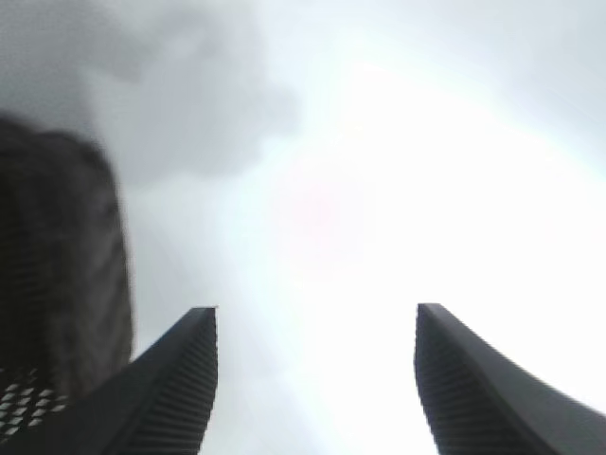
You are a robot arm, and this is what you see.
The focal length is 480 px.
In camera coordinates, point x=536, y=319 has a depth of 281 millimetres.
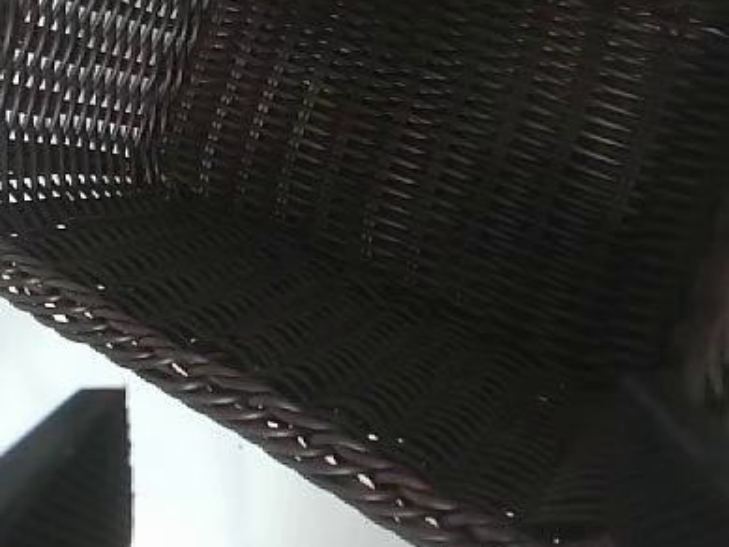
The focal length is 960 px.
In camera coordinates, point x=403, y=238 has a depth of 348 millimetres.
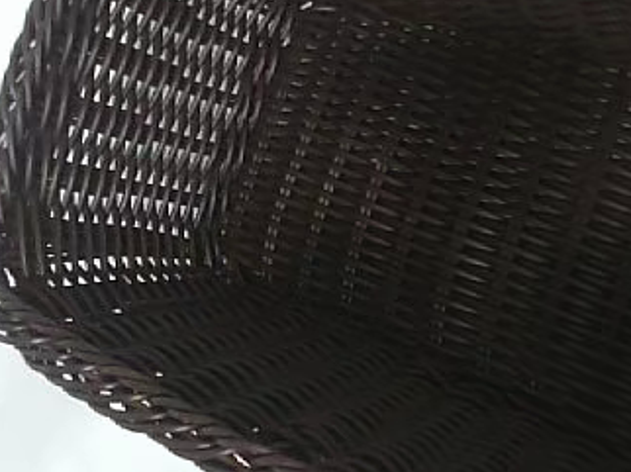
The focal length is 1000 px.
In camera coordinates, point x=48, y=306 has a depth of 346 millimetres.
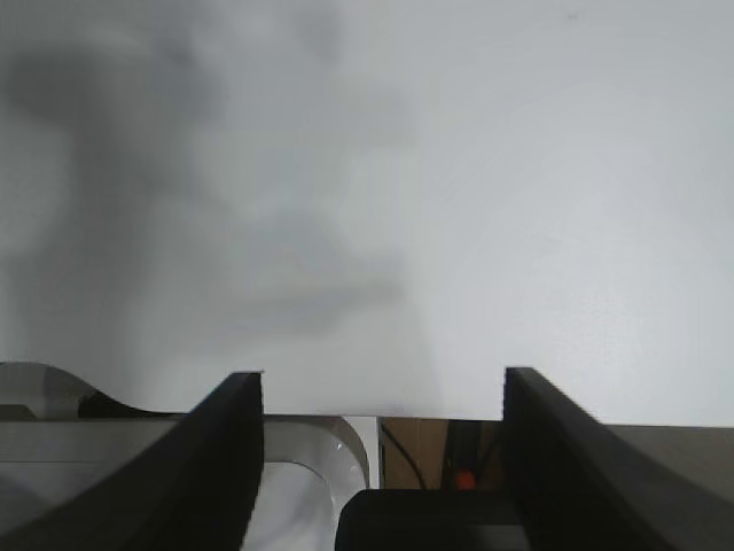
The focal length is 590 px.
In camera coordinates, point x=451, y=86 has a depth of 252 millimetres.
